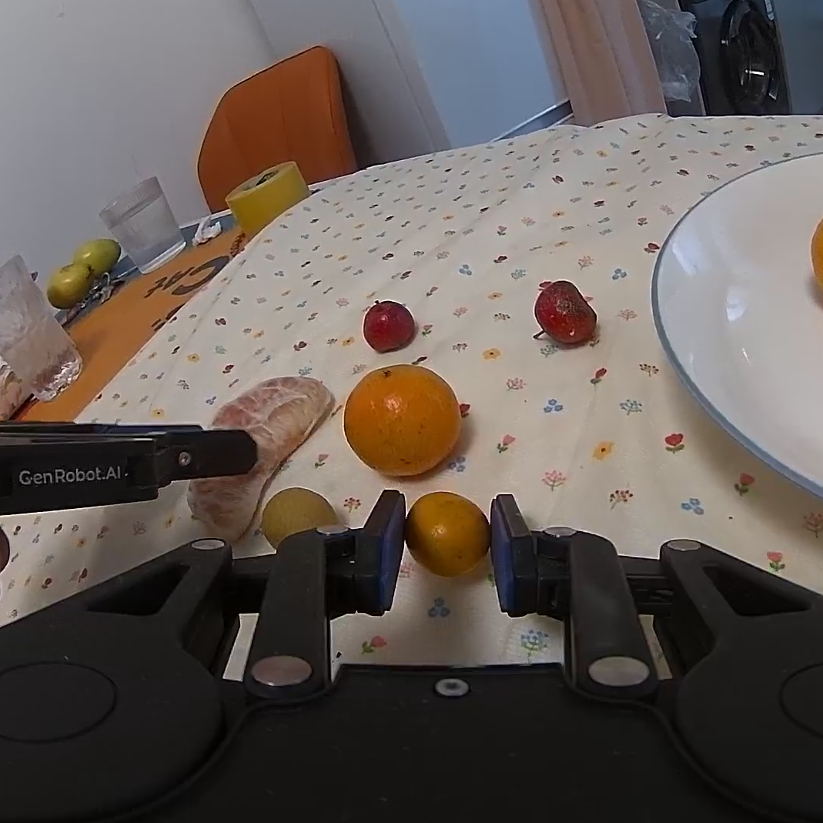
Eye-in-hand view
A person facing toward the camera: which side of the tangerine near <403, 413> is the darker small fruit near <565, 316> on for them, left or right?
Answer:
Left
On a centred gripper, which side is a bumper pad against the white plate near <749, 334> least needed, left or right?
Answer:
Left
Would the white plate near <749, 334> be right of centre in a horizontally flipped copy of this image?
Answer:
No
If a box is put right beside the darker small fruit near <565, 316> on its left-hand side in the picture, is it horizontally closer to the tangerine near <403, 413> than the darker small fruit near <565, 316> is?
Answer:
Yes
